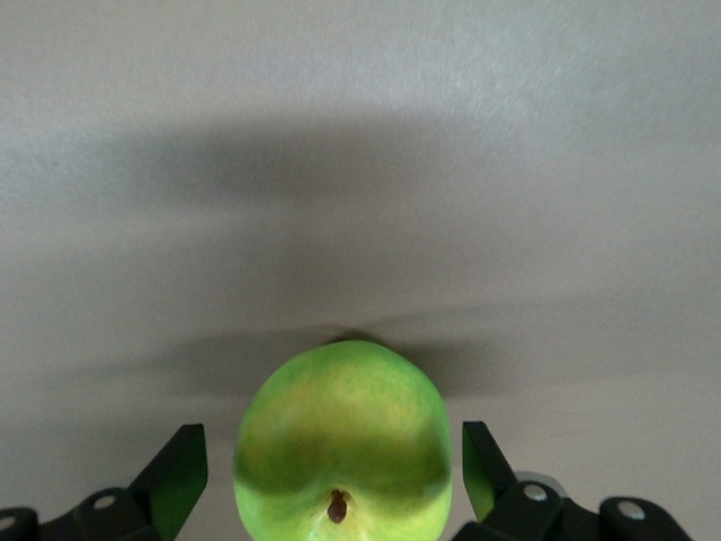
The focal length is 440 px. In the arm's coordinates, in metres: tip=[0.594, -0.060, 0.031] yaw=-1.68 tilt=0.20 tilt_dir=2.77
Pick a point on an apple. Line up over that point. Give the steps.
Apple: pixel (341, 457)
Where the gripper would land: (334, 431)
Offset right in the image ≈ 0.006 m
Offset up in the image ≈ 0.013 m (as if seen from straight overhead; perspective puts the point's pixel below the landing spot)
Image right, in the arm's axes = (cos(yaw), sin(yaw)) = (cos(-1.68), sin(-1.68)) = (-0.109, -0.994)
Image up, in the arm's axes = (-sin(yaw), cos(yaw)) = (0.994, -0.109)
Move = offset right × image right + offset up × image up = 0.006 × (-0.109, -0.994) + 0.013 × (0.994, -0.109) = (0.012, -0.007) m
Target = tip + move = (0.594, -0.060) + (0.012, -0.007) = (0.606, -0.067) m
Distance to move = √(0.012² + (-0.007)²) = 0.014 m
Lined up already (within 0.02 m)? 0.014 < 0.02, so yes
